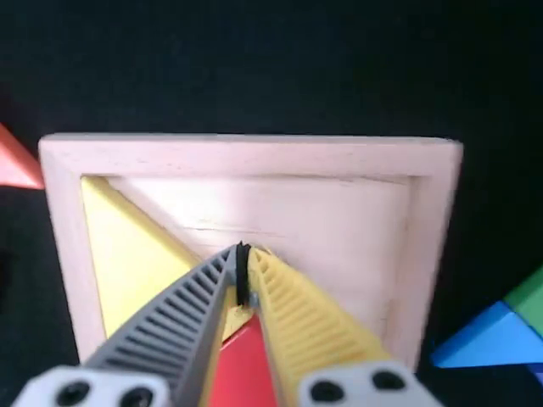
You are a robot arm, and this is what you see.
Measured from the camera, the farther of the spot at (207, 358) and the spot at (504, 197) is the spot at (504, 197).
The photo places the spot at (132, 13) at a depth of 4.0 inches.
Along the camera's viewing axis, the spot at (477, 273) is 5.3 inches out.
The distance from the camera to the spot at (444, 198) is 4.7 inches.
